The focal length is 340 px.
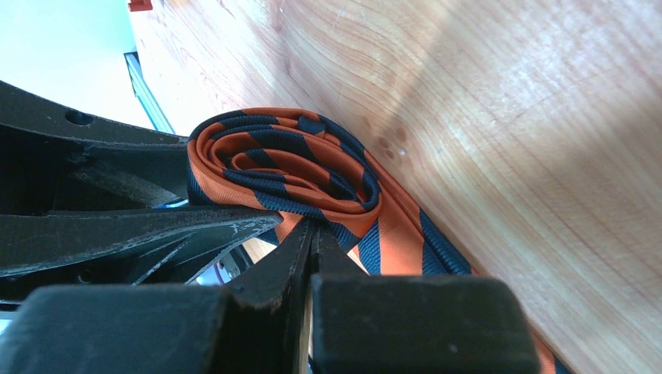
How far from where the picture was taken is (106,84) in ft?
1.83

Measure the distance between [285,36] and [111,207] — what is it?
0.12 meters

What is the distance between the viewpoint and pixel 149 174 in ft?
0.51

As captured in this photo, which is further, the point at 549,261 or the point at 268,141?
the point at 268,141

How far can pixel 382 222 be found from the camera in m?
0.14

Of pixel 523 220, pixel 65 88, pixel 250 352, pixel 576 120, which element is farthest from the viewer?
pixel 65 88

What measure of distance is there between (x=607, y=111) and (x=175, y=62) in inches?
13.96

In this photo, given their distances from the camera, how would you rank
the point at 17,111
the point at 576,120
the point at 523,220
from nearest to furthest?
1. the point at 576,120
2. the point at 523,220
3. the point at 17,111

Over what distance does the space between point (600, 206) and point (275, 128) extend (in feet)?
0.36

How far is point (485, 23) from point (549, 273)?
0.07 metres

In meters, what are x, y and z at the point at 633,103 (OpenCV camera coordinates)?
(0.065, -0.017, 0.071)

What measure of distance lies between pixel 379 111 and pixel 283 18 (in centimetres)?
7.2

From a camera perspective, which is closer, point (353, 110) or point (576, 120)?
point (576, 120)

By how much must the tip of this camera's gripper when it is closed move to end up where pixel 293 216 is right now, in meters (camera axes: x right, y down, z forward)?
(-0.008, -0.005, -0.009)

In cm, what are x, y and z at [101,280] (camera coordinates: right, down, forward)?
(-9.2, 3.9, 13.5)

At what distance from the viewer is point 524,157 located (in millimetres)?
93

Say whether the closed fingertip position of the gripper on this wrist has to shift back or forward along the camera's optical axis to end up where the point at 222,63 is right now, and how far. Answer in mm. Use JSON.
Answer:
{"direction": "forward", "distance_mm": 90}

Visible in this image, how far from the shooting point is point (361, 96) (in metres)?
0.14

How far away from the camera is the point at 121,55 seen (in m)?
0.54

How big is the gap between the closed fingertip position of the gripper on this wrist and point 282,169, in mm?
29

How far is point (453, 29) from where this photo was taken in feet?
0.32

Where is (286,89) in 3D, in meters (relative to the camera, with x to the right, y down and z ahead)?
(-0.022, -0.052, 0.181)

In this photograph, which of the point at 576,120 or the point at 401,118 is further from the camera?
the point at 401,118

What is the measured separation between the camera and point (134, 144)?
0.14 meters

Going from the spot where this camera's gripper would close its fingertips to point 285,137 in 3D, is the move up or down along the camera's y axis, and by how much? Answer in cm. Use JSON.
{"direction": "up", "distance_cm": 3.8}

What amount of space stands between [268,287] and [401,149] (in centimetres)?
7.8

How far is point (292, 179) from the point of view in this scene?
132 millimetres
